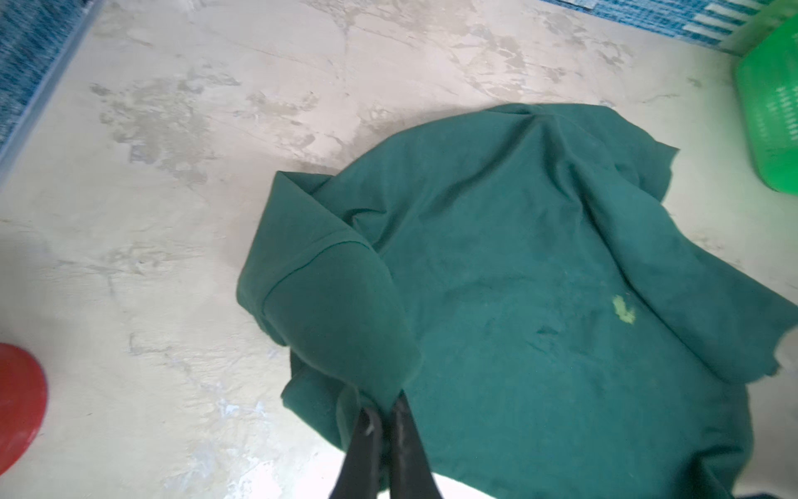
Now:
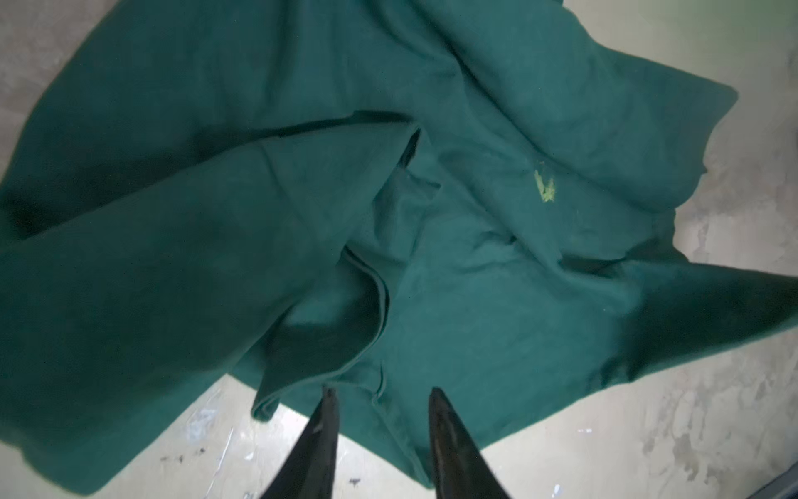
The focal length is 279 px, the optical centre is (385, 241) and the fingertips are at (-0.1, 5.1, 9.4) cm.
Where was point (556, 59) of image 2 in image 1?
[652, 224]
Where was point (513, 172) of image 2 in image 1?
[592, 286]
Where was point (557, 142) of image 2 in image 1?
[642, 278]
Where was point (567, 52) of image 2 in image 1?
[657, 226]
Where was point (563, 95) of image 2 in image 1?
[651, 249]
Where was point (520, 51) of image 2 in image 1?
[627, 210]
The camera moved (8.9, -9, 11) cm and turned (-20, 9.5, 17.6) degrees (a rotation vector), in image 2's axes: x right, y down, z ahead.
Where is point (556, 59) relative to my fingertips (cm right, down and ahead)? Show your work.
Match in image 1: (652, 224)
Lens distortion: small, but non-square pixels can throw off triangulation
Depth by eye ≈ 16.9 cm
Right of the camera ≈ 10.4 cm
Down from the camera ≈ -10.3 cm
Offset = (right, down, depth) - fingertips = (10.4, -10.3, 16.9) - (-0.1, 5.1, 9.4) = (10.5, -15.4, 7.5) cm
Between the fingers? no
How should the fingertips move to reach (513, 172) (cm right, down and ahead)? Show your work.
Match in image 1: (592, 286)
Lens distortion: small, but non-square pixels can throw off triangulation
Depth by eye ≈ 19.1 cm
Right of the camera ≈ 8.8 cm
Down from the camera ≈ -4.5 cm
Offset = (right, down, depth) - fingertips = (8.8, -4.5, 19.1) - (-0.1, 5.1, 9.4) = (8.9, -9.6, 9.7) cm
Between the fingers? no
